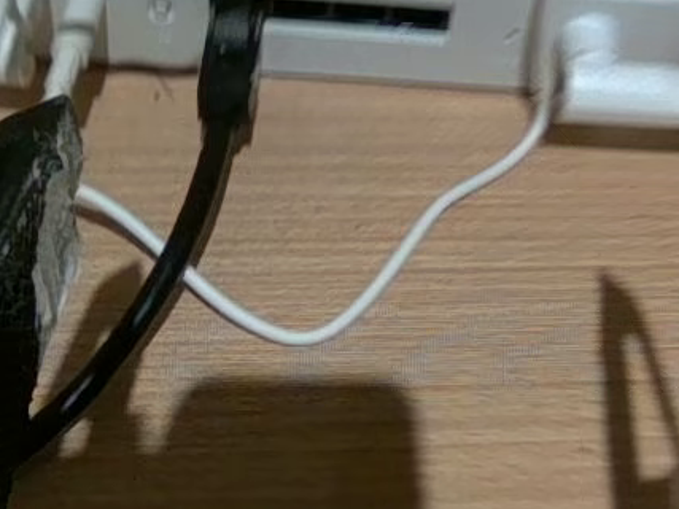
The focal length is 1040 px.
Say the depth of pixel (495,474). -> 0.210 m
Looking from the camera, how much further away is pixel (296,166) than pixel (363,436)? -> 0.039 m
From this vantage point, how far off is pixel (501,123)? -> 0.264 m
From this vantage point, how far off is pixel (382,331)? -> 0.227 m
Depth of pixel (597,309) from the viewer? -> 0.233 m
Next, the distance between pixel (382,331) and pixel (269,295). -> 0.027 m
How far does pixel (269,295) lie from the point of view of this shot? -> 0.232 m
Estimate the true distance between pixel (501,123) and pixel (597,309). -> 0.058 m
